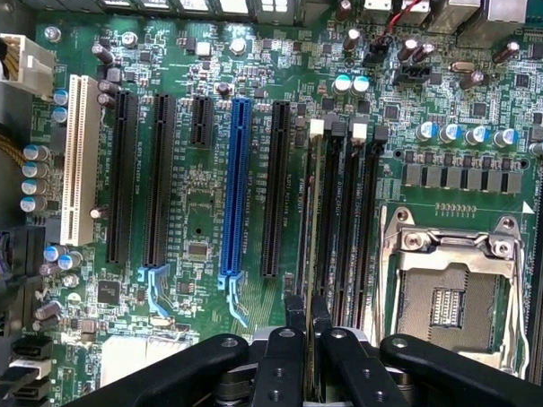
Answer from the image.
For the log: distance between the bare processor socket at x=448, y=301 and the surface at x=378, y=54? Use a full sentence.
Taking depth into account, the bare processor socket at x=448, y=301 and the surface at x=378, y=54 are 131 millimeters apart.

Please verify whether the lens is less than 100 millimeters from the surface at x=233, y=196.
No.

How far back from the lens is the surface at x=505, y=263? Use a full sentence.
The surface at x=505, y=263 has a depth from the camera of 175 millimeters.

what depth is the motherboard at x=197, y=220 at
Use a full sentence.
The motherboard at x=197, y=220 lies at roughly 189 millimeters from the camera.

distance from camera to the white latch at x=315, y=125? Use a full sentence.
In camera coordinates, the white latch at x=315, y=125 has a depth of 165 millimeters.

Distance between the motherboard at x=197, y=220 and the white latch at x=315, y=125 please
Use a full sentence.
distance from the motherboard at x=197, y=220 to the white latch at x=315, y=125 is roughly 79 millimeters

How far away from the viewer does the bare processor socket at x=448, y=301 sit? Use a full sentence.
The depth of the bare processor socket at x=448, y=301 is 182 millimeters.

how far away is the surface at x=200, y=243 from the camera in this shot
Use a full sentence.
Relative to the camera, the surface at x=200, y=243 sits at a depth of 189 millimeters.

